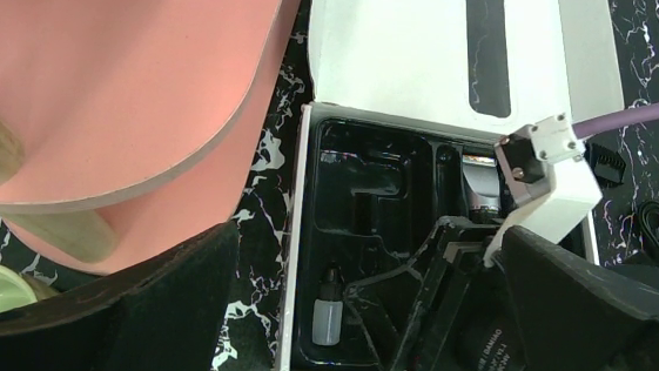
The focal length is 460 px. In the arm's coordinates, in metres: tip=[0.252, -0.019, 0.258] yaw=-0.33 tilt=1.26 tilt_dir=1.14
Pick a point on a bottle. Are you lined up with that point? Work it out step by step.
Bottle: pixel (328, 307)
Where the gripper would land, going straight down: (292, 299)
Offset right in the picture ≈ 0.028 m
Offset up in the picture ≈ -0.004 m
Picture right, in the arm's axes = (cos(yaw), sin(yaw)) = (cos(-0.33), sin(-0.33)) = (0.946, -0.324)
Picture up, in the arm's axes = (-sin(yaw), cos(yaw)) = (0.324, 0.946)
Move = offset right * picture right + offset up * picture up = 0.028 * (0.946, -0.324) + (-0.004) * (0.324, 0.946) = (0.025, -0.013) m
New position = tip + move = (0.252, -0.019) + (0.025, -0.013) = (0.277, -0.032) m
Distance to move = sqrt(0.025^2 + (-0.013)^2) = 0.028 m
Lined up (within 0.02 m)? 0.028 >= 0.02, so no
